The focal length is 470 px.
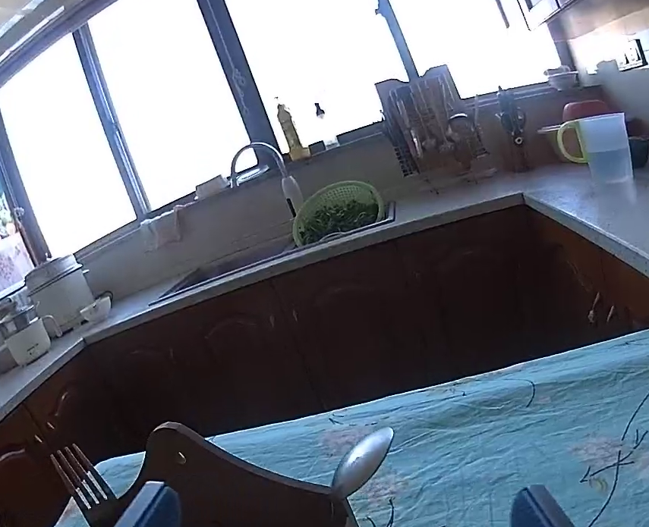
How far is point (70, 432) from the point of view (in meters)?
1.126

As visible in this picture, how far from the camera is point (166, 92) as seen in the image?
1693 millimetres

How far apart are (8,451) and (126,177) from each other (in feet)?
3.872

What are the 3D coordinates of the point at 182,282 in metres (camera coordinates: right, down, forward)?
(-0.465, 0.051, 1.491)

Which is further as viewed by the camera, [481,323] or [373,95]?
[373,95]

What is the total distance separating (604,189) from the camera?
822 mm

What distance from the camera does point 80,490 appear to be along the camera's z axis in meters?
0.198

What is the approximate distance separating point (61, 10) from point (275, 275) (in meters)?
1.641

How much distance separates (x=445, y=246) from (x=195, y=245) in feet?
3.199

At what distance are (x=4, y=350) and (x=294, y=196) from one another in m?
1.149

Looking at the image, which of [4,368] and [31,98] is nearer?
[4,368]

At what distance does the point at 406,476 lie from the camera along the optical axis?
335 millimetres

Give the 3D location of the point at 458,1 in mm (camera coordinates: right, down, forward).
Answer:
(463, -987, 1477)

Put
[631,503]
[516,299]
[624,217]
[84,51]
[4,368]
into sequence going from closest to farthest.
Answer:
[631,503], [624,217], [516,299], [4,368], [84,51]

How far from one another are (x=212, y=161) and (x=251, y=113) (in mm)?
243

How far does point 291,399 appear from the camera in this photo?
124.7 cm

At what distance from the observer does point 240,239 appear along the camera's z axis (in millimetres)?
1666

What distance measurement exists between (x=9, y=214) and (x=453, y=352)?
1971mm

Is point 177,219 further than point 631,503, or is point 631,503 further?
point 177,219

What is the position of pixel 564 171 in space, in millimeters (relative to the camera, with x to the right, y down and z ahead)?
(634, -274, 1131)

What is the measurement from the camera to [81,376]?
124.8 cm

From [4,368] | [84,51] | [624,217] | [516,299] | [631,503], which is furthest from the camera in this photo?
[84,51]

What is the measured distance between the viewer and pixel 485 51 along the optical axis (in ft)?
4.951
